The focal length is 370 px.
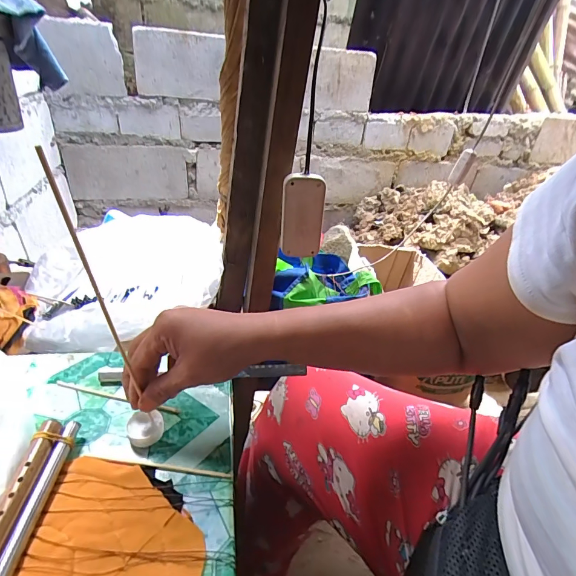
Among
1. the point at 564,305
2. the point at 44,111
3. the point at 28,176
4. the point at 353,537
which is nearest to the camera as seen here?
the point at 564,305

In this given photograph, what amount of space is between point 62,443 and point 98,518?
71 mm

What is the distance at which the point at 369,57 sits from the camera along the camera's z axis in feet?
4.402

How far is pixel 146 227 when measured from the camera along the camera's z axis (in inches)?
26.44

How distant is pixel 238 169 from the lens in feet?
1.800

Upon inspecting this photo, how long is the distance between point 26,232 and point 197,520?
1.052 metres

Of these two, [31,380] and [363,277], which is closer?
[31,380]

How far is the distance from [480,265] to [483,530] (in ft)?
0.685

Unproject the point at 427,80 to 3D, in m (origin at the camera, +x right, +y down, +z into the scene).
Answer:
(0.594, -0.882, 1.583)

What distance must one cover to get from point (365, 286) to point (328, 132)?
98.0 cm

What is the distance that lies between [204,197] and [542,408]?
136.5 cm

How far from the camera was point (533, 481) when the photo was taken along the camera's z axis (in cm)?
21.6

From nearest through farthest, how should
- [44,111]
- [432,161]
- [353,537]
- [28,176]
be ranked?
[353,537] → [28,176] → [44,111] → [432,161]

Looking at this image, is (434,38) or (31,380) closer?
(31,380)

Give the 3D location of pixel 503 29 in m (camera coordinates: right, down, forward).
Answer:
(0.859, -1.030, 1.486)

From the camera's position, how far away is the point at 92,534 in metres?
0.256

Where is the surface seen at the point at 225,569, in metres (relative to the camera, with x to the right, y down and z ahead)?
(-0.042, 0.189, 0.250)

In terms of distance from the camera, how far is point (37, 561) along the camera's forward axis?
0.789ft

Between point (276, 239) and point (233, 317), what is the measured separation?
0.985 ft

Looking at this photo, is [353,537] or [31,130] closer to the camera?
[353,537]

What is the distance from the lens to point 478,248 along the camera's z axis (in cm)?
135.3

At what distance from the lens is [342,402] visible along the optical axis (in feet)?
1.438

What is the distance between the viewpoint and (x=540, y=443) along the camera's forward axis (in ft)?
0.722
